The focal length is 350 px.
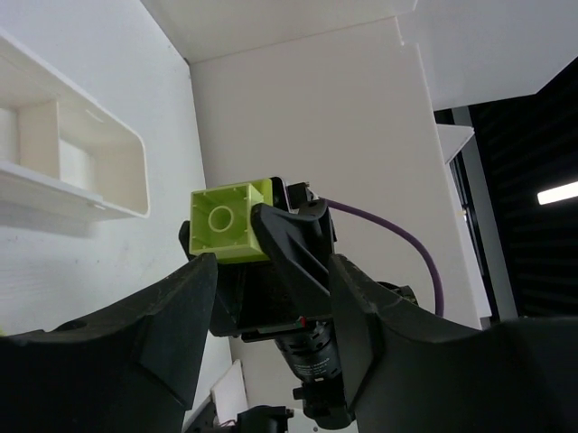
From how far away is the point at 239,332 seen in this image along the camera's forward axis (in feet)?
0.732

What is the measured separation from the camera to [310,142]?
0.822m

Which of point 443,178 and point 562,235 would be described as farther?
point 562,235

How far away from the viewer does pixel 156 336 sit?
81 mm

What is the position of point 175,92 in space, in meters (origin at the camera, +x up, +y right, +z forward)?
(0.260, -0.232, 0.708)

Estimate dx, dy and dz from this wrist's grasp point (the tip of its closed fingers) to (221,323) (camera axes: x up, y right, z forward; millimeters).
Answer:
(-47, -37, 68)

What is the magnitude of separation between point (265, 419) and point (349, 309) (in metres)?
0.437

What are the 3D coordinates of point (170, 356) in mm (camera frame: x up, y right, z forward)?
(-35, -31, 90)

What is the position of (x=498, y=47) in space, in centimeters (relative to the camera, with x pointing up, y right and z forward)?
(50.8, 60.7, 101.8)

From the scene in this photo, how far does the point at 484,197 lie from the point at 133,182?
366.2 centimetres

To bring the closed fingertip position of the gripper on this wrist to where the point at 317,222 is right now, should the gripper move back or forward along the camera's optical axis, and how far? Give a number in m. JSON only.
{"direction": "forward", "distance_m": 0.098}

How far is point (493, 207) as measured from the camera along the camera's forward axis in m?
3.392

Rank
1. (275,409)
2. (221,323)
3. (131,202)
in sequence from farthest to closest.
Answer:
(275,409)
(131,202)
(221,323)

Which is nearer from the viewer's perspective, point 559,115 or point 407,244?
point 407,244

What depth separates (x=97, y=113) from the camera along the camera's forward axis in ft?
1.076

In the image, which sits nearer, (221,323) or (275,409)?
(221,323)

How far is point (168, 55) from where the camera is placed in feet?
2.320

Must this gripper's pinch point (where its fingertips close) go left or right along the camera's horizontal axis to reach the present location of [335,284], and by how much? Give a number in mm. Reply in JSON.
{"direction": "right", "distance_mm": 23}

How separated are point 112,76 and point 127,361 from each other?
51.0 cm

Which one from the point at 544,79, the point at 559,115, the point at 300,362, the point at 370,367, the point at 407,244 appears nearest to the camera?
the point at 370,367

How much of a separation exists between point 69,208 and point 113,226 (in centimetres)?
11.0

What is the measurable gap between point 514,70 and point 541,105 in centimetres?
209.2

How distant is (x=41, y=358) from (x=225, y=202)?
135mm

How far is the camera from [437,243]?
0.775m

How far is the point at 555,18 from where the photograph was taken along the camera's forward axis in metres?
0.933

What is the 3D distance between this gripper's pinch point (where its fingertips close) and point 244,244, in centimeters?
2.5

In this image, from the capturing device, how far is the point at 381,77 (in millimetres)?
821
